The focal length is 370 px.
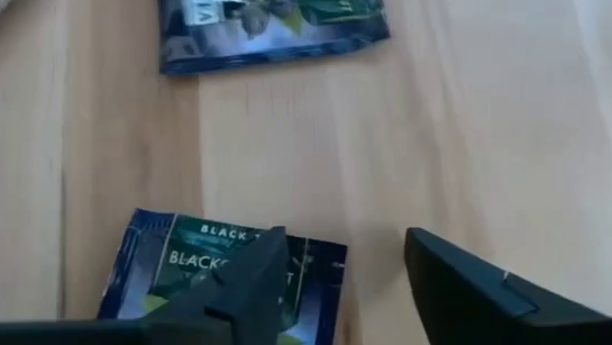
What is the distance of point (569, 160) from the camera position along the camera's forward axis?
0.365 feet

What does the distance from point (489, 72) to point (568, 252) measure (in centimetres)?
6.1

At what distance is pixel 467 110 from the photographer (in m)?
0.12

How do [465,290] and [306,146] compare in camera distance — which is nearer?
[465,290]

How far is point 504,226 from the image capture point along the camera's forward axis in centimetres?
10.9

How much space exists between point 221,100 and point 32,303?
0.09 m

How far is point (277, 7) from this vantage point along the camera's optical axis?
0.421 feet

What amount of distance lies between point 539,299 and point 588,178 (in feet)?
0.23

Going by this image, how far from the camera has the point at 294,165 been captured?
0.388 feet

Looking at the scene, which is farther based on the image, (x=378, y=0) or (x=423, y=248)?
(x=378, y=0)

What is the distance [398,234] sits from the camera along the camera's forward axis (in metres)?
0.11

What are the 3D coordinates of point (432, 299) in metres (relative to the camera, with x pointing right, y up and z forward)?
(0.031, -0.031, 0.086)

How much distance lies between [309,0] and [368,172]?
6.4cm

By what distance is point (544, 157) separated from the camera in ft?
0.37

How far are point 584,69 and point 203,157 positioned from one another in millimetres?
128

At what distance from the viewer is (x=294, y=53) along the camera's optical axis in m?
0.12

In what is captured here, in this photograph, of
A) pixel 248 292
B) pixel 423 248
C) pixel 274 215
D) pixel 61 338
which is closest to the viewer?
pixel 61 338

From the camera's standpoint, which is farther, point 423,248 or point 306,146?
point 306,146

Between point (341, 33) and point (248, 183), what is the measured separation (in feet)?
0.20

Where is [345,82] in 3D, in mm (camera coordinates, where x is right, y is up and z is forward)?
(13, 30, 123)

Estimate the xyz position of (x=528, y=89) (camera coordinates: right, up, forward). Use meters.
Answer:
(0.072, 0.027, 0.115)

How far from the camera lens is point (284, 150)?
11.9 centimetres

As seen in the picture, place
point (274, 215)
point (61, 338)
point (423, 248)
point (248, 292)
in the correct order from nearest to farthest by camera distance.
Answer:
point (61, 338), point (248, 292), point (423, 248), point (274, 215)
